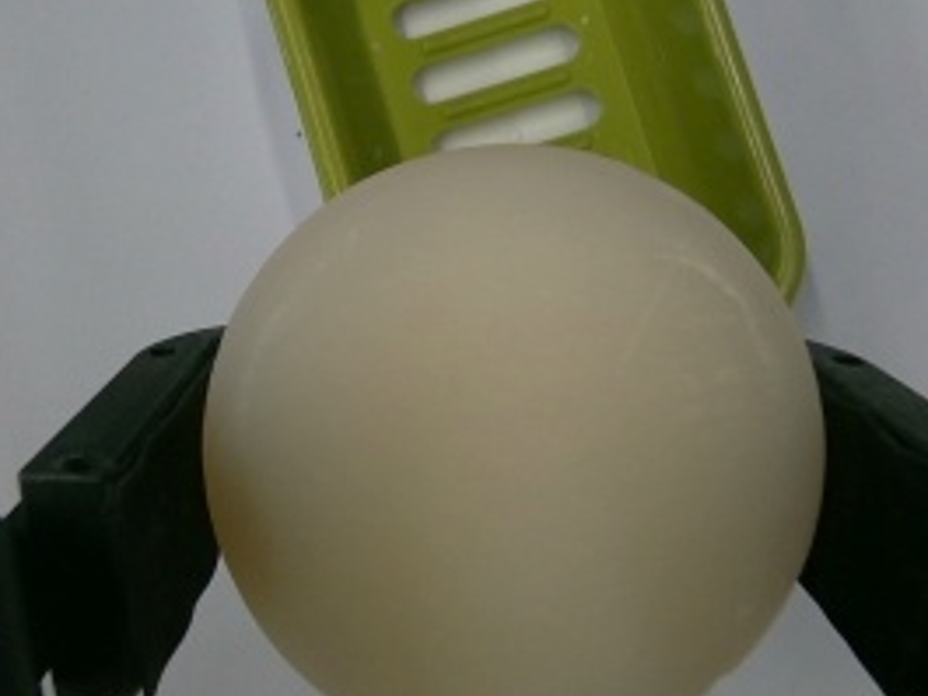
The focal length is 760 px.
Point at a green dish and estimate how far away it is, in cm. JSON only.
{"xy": [492, 19], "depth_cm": 18.9}
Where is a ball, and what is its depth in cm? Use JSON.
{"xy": [516, 424], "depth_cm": 7.1}
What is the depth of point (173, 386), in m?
0.08
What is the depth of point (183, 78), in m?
0.21
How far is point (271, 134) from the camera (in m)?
0.20
